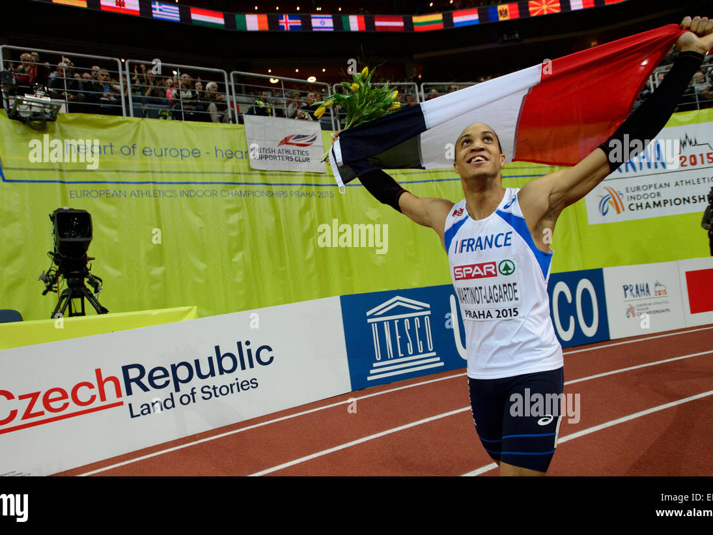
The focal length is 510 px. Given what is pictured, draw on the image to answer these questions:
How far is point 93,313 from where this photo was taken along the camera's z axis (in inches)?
362

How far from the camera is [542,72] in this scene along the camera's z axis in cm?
356

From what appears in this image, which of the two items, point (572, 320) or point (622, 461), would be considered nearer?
point (622, 461)

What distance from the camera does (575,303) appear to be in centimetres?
948

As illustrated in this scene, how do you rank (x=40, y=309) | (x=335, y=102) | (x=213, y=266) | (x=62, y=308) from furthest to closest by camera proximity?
(x=213, y=266), (x=40, y=309), (x=62, y=308), (x=335, y=102)

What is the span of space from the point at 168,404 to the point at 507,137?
4.74 m

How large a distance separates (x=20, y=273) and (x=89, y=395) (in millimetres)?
4363

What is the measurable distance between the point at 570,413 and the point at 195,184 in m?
8.03

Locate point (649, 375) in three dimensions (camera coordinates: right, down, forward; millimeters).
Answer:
(4142, 1528, 7214)

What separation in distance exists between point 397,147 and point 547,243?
155 cm

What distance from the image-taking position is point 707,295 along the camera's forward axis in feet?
34.3

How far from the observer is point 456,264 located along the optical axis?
2.74 metres

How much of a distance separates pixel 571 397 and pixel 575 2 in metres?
22.1

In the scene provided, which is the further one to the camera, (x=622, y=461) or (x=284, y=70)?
(x=284, y=70)

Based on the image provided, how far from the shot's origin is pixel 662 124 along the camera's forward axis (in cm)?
237

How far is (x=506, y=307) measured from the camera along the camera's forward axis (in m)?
2.53

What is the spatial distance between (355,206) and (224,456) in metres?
7.89

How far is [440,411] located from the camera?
630 cm

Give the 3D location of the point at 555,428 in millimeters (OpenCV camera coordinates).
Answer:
(941, 760, 2407)

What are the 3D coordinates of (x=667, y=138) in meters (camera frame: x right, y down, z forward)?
(8.78, -3.64, 14.42)

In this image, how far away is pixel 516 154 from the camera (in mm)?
3992

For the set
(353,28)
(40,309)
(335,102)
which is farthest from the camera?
(353,28)

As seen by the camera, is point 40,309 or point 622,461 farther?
point 40,309
